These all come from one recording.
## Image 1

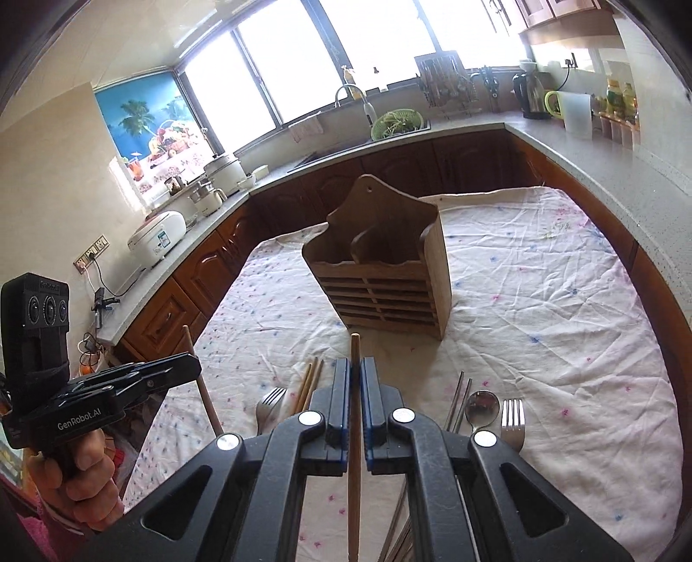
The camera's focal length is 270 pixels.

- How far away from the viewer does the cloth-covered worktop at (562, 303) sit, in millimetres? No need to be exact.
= 258
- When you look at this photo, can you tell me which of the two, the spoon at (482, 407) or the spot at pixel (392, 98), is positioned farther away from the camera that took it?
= spot at pixel (392, 98)
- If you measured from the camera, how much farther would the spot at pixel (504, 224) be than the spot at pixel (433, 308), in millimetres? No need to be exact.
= 140
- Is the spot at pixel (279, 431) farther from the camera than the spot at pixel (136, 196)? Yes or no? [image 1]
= no
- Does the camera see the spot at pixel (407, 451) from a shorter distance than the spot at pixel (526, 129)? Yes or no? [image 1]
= yes
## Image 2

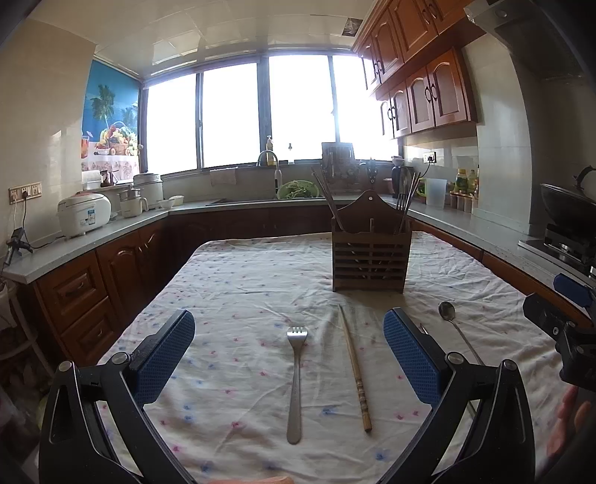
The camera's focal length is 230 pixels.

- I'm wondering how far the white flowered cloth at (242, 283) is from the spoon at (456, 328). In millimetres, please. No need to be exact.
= 417
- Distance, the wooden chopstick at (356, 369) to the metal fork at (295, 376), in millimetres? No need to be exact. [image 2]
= 72
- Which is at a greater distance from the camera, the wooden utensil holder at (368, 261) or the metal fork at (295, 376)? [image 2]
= wooden utensil holder
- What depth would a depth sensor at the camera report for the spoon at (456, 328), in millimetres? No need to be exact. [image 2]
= 266
